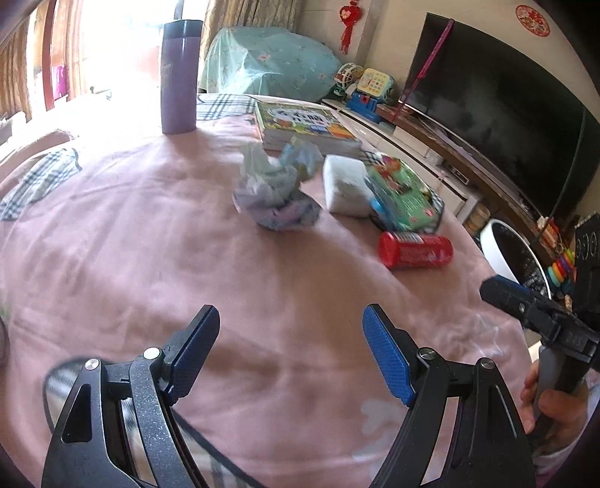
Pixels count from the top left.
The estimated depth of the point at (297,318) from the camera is 156 mm.
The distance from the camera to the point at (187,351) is 82 mm.
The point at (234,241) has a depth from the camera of 191 mm.
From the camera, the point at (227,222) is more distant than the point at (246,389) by 85 mm.
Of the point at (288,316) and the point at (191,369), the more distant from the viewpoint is the point at (288,316).
